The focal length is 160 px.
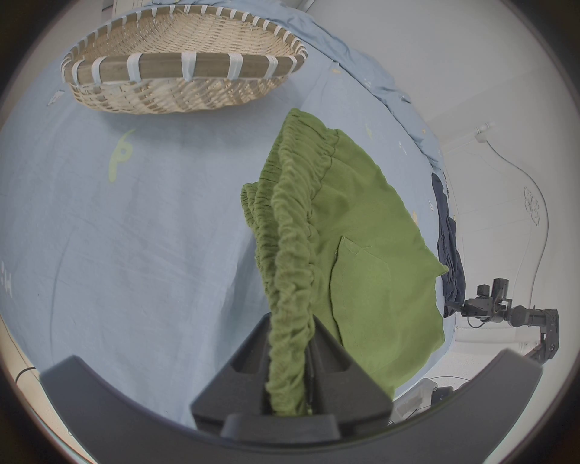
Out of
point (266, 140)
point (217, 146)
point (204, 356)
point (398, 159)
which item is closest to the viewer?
point (204, 356)

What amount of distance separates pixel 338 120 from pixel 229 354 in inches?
13.79

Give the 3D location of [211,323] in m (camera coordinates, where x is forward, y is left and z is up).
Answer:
(0.102, 0.060, -0.071)

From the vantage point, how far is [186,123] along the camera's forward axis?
116mm

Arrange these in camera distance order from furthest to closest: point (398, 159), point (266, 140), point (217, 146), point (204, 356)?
point (398, 159) → point (266, 140) → point (217, 146) → point (204, 356)

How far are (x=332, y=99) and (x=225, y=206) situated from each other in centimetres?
30.4

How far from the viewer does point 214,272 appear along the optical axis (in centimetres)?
11.1

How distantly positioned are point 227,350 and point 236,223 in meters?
0.10

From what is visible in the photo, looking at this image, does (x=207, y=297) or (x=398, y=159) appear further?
(x=398, y=159)

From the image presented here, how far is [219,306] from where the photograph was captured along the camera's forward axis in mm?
108

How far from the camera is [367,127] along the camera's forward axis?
0.29 metres

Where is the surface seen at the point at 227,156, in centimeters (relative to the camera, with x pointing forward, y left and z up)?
(13.1, 5.8, 7.1)

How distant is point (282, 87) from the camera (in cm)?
18.8

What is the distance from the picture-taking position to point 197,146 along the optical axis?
0.392ft

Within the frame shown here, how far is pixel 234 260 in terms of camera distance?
0.12 metres

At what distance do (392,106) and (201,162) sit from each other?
2.349 feet

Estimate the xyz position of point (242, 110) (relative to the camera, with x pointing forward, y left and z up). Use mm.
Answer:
(147, 54, 139)

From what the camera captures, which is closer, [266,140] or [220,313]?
[220,313]

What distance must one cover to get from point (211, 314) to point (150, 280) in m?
0.05

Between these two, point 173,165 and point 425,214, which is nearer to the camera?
point 173,165

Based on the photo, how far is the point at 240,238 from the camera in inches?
4.93

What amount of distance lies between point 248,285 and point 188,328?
0.06 metres

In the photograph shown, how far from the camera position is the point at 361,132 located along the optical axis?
0.27m
